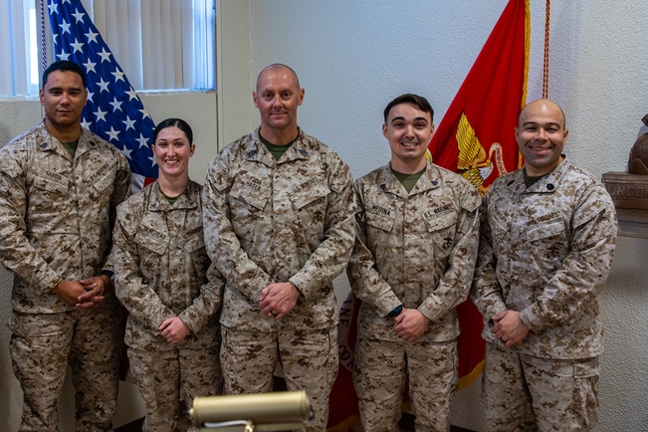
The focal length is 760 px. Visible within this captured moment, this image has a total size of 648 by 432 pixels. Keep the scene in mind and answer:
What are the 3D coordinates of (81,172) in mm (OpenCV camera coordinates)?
(-909, -162, 2785)

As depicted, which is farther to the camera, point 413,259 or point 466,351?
point 466,351

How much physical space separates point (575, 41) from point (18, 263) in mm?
2330

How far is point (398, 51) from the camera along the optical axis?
3621 mm

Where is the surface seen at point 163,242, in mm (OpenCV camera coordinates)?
(-590, 97, 2760)

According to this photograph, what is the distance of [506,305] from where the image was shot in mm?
2751

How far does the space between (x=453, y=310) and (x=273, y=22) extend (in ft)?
6.53

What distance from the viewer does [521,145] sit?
268 centimetres

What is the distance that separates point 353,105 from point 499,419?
67.3 inches

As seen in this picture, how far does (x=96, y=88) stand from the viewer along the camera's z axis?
322 centimetres

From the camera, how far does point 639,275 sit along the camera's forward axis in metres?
3.12

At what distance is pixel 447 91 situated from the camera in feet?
11.5

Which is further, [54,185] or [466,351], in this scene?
[466,351]

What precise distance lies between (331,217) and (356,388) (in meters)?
0.69

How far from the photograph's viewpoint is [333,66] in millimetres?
3855

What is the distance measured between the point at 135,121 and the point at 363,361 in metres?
1.44

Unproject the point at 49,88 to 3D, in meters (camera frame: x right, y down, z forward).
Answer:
(-1.00, -0.46, 2.69)

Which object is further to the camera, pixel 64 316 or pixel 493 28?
pixel 493 28

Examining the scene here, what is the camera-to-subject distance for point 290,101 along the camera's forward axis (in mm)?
2679

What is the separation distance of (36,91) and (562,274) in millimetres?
2212

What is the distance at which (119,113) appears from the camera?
3270mm
